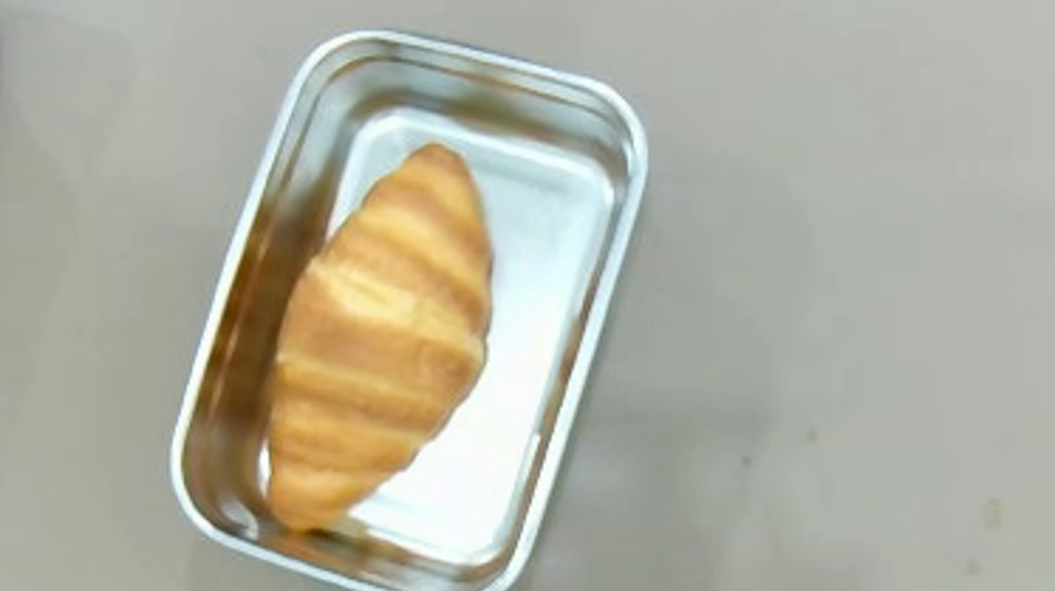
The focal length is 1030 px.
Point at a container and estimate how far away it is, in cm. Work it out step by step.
Position in the image: (547, 139)
Endpoints: (328, 579), (487, 51)
Size in pixels = √((487 − 328)² + (579 − 51)²) = 551 px
Real size ≈ 19.1 cm
Distance from the camera = focal length × real size / size in pixels = 1030 × 19.1 / 551 = 35.7 cm
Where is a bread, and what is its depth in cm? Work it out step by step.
Position in the image: (386, 323)
Endpoints: (269, 475), (482, 218)
Size in pixels = √((482 − 269)² + (475 − 218)²) = 334 px
Real size ≈ 11.8 cm
Distance from the camera = focal length × real size / size in pixels = 1030 × 11.8 / 334 = 36.4 cm
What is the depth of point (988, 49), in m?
0.383
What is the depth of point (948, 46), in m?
0.384
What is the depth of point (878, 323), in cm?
38.0
